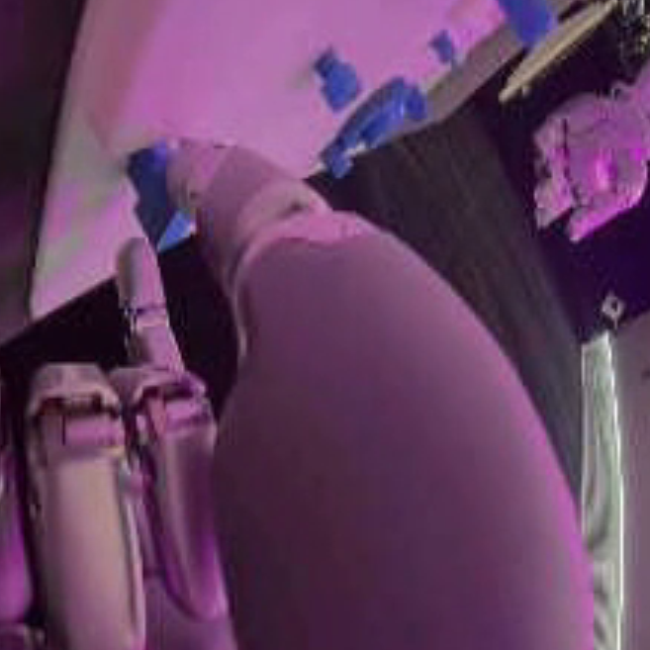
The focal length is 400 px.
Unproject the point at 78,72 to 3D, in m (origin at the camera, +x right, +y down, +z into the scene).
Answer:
(-0.055, -0.048, 0.073)

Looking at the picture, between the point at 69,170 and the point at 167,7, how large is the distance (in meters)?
0.059

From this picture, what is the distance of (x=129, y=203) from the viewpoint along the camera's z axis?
14.2cm

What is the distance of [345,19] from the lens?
0.370 ft

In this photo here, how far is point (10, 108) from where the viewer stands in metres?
0.069

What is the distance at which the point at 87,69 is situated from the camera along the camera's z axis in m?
0.072

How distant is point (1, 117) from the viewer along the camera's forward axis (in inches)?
2.70

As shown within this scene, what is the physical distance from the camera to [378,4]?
0.119 metres

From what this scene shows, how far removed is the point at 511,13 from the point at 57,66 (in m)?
0.145

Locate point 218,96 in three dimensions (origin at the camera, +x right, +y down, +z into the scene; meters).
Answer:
(-0.028, -0.051, 0.100)

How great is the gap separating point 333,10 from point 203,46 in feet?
0.151

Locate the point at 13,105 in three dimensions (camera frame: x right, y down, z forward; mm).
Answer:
(-71, -43, 69)

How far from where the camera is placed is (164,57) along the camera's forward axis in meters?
0.072

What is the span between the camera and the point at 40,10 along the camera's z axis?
0.057 m

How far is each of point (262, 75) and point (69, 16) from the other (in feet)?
0.186

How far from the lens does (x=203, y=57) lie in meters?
0.081
